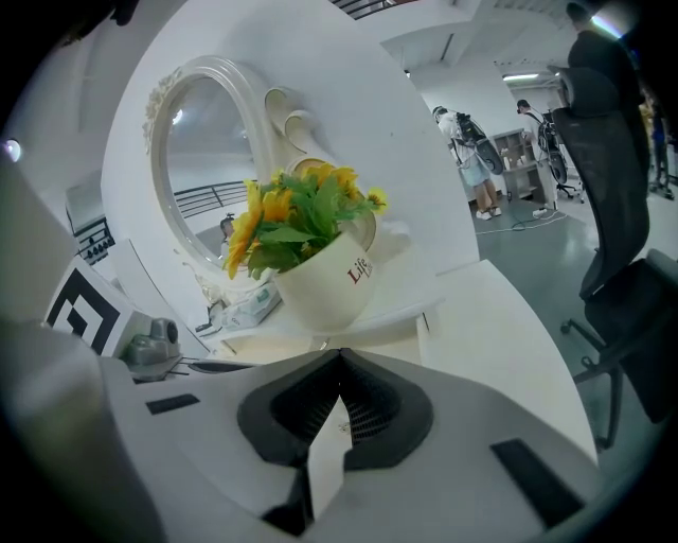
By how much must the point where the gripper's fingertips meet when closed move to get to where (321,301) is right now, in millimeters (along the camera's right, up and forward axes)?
(-10, 24, 44)

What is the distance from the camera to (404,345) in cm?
18.7

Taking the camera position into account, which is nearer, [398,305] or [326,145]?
[398,305]

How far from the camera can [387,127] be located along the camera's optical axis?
0.19m

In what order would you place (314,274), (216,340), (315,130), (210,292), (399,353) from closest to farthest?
(314,274) → (399,353) → (315,130) → (216,340) → (210,292)

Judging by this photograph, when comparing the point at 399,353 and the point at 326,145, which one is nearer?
the point at 399,353

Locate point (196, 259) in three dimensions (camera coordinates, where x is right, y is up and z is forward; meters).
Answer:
(-0.456, 0.040, 0.410)

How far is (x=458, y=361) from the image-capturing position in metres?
0.15

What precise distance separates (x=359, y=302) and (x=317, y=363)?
8.5 centimetres

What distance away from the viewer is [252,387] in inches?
2.05

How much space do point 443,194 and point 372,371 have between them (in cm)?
26.6

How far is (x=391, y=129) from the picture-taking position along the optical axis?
0.19m

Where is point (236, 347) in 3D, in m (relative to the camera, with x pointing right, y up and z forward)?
(-0.331, -0.243, 0.436)

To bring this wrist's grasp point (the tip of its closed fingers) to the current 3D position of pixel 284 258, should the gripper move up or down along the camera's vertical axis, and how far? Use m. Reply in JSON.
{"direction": "up", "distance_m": 0.067}

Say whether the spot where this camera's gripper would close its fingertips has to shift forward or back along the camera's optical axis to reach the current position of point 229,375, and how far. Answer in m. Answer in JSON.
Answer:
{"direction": "back", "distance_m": 0.050}

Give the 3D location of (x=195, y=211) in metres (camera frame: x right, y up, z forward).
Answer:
(-3.840, 1.604, 3.258)

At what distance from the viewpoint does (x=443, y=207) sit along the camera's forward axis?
22.0 centimetres

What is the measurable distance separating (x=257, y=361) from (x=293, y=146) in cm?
45.7

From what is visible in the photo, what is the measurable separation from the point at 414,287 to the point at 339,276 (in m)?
0.08

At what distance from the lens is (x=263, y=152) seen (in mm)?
204

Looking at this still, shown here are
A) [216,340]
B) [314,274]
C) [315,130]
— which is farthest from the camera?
[216,340]

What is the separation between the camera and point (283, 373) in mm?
68

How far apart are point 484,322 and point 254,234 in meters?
0.29

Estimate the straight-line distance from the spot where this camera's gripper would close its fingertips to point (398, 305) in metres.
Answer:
0.08

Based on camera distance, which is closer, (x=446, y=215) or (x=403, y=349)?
(x=403, y=349)

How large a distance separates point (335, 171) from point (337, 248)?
88 millimetres

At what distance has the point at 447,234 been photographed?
9.30 inches
